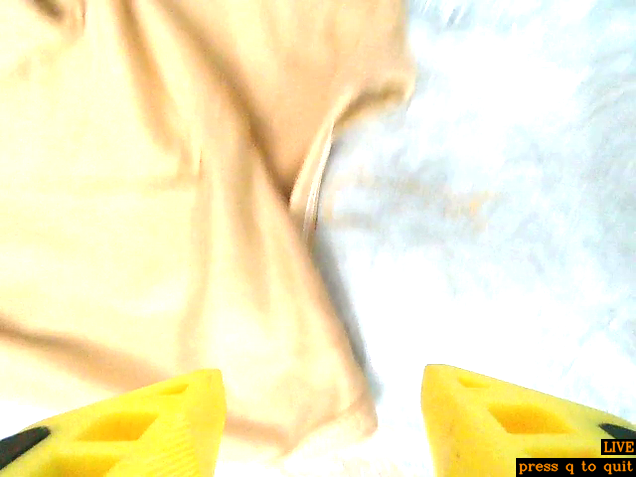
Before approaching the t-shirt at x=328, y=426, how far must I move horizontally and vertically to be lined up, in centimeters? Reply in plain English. To aim the arm at the t-shirt at x=328, y=426, jog it 0.3 centimeters to the right and 5.8 centimeters down.
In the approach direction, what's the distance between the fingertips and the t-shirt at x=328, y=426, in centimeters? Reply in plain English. Projected onto the approach axis, the distance from the fingertips to the t-shirt at x=328, y=426 comes to 3.5 centimeters.
